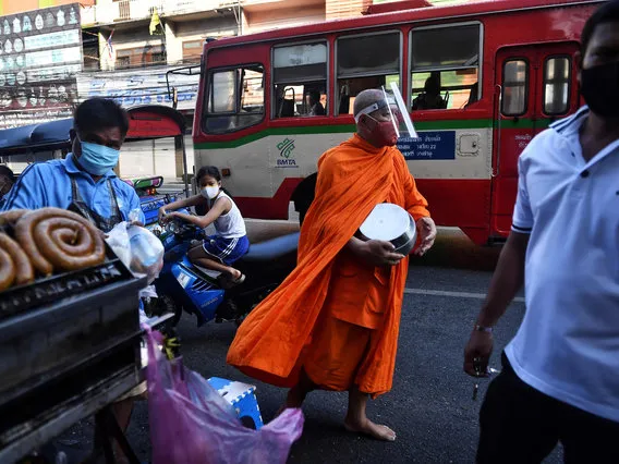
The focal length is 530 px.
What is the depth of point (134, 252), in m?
1.81
